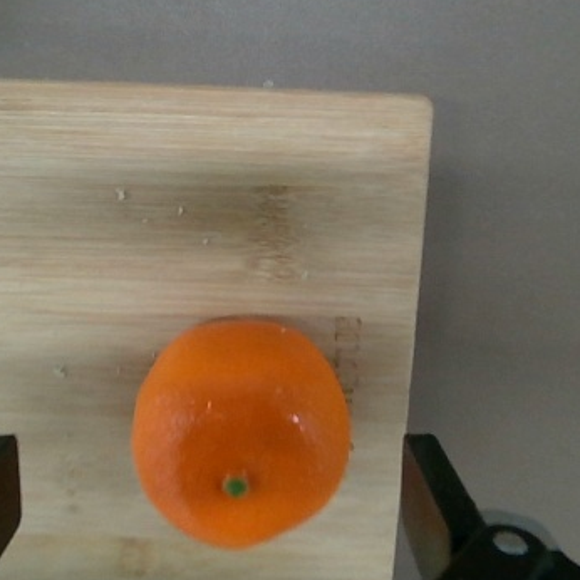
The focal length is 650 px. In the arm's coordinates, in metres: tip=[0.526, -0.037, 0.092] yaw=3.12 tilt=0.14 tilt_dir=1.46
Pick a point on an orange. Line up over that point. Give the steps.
Orange: pixel (243, 431)
Where the gripper would land: (222, 367)
Offset right in the image ≈ 0.006 m
Offset up in the image ≈ -0.015 m
Image right, in the arm's axes = (cos(yaw), sin(yaw)) = (cos(3.12), sin(3.12)) = (-1.000, 0.022)
Image up, in the arm's axes = (-sin(yaw), cos(yaw)) = (-0.022, -1.000)
Move = offset right * image right + offset up * image up = 0.006 * (-1.000, 0.022) + (-0.015) * (-0.022, -1.000) = (-0.006, 0.015) m
Goal = tip + move = (0.526, -0.037) + (-0.006, 0.015) = (0.520, -0.022) m
Distance to move = sqrt((-0.006)^2 + 0.015^2) = 0.016 m
Lined up before the move (within 0.02 m)? 0.016 < 0.02, so yes
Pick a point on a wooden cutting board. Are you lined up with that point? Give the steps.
Wooden cutting board: pixel (49, 265)
Where the gripper would land: (222, 367)
Offset right in the image ≈ -0.066 m
Offset up in the image ≈ 0.022 m
Image right, in the arm's axes = (cos(yaw), sin(yaw)) = (cos(3.12), sin(3.12)) = (-1.000, 0.022)
Image up, in the arm's axes = (-sin(yaw), cos(yaw)) = (-0.022, -1.000)
Move = offset right * image right + offset up * image up = -0.066 * (-1.000, 0.022) + 0.022 * (-0.022, -1.000) = (0.066, -0.023) m
Goal = tip + move = (0.526, -0.037) + (0.066, -0.023) = (0.592, -0.060) m
Distance to move = sqrt(0.066^2 + (-0.023)^2) = 0.070 m
Lined up (within 0.02 m)? 0.070 >= 0.02, so no
